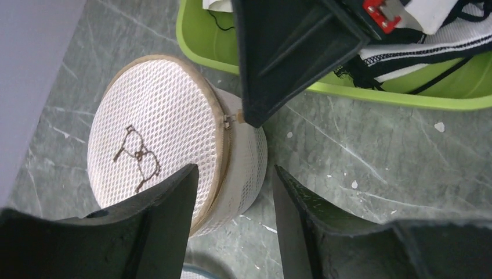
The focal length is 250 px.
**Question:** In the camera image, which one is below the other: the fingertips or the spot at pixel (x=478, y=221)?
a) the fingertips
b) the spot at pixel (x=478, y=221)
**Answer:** b) the spot at pixel (x=478, y=221)

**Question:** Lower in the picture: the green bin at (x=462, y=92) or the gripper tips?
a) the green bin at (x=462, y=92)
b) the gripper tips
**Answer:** b) the gripper tips

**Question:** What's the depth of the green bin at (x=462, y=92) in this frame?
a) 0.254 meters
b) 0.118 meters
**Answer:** a) 0.254 meters

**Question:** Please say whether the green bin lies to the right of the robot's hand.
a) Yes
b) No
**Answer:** a) Yes

